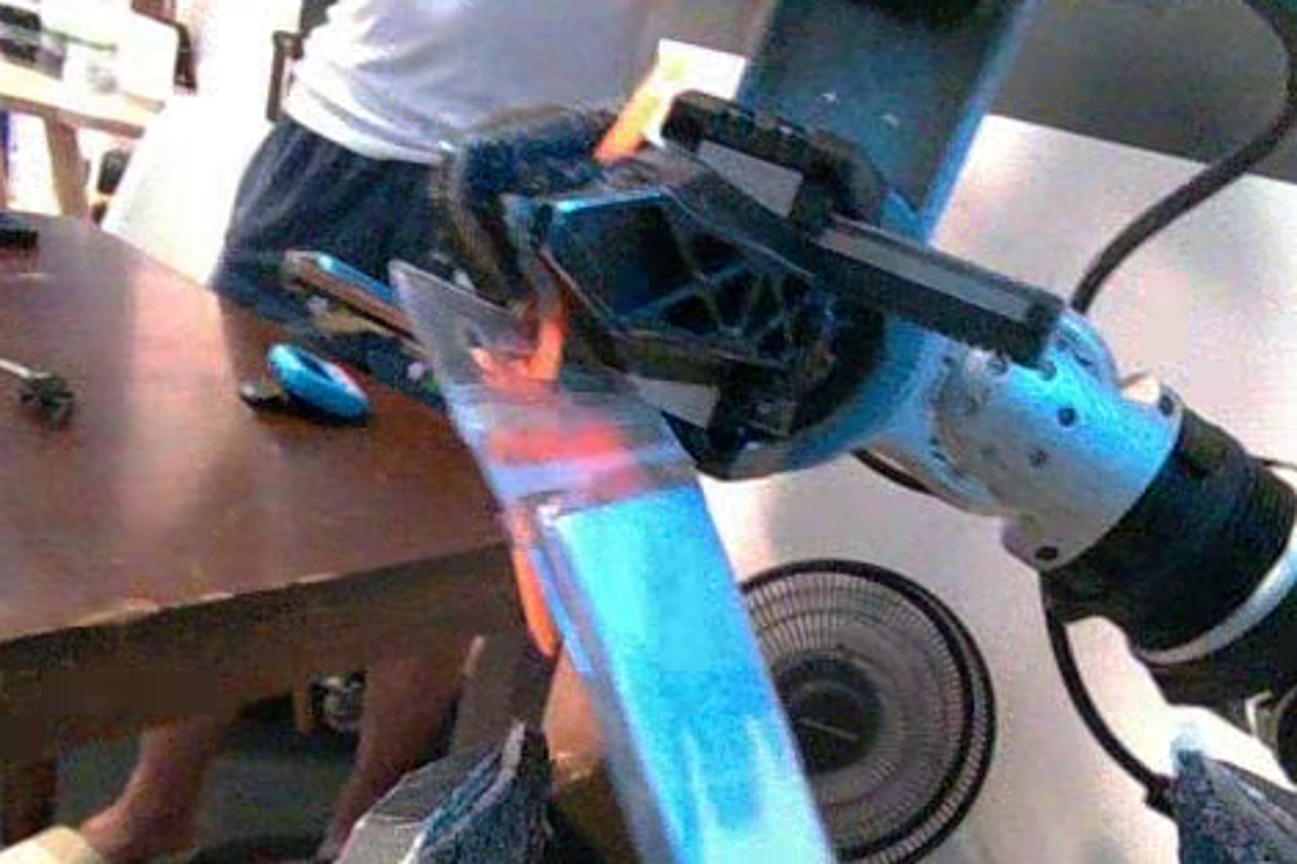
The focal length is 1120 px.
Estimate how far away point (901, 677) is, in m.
1.019
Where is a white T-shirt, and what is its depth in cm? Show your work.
Pixel: (459, 23)
Edge pixels: (307, 41), (655, 41)
Size in the image = 655 - 307 = 348 px
Physical size ≈ 30.1 cm
Depth = focal length × physical size / size in the image = 1120 × 30.1 / 348 = 96.9 cm
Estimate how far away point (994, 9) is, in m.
0.183
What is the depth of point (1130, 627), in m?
0.282
